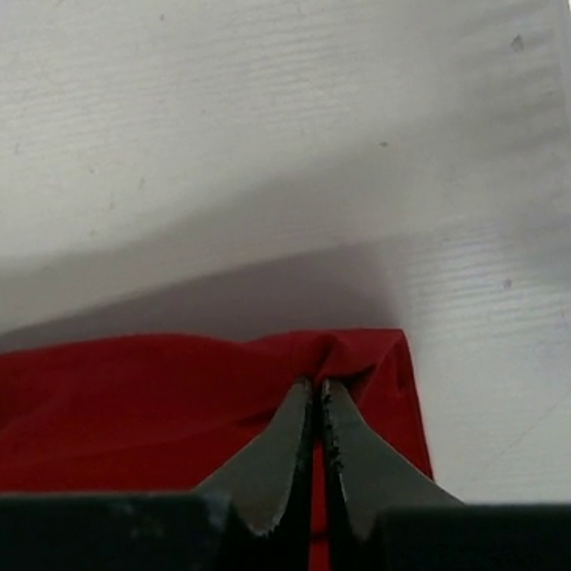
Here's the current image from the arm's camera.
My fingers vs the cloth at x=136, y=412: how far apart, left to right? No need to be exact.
left 7 cm
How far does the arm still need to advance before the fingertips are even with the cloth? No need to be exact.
4 cm
